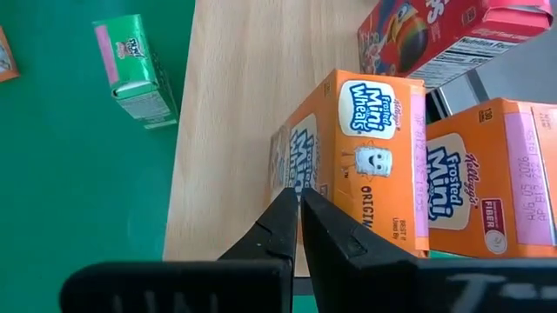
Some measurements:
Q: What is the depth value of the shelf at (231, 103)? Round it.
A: 22 cm
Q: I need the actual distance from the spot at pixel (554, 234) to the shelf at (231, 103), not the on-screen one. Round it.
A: 20 cm
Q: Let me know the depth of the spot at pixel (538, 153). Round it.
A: 12 cm
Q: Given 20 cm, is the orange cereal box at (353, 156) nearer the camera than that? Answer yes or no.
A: Yes
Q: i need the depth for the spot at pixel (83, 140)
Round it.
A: 33 cm
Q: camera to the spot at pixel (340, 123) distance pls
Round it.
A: 10 cm
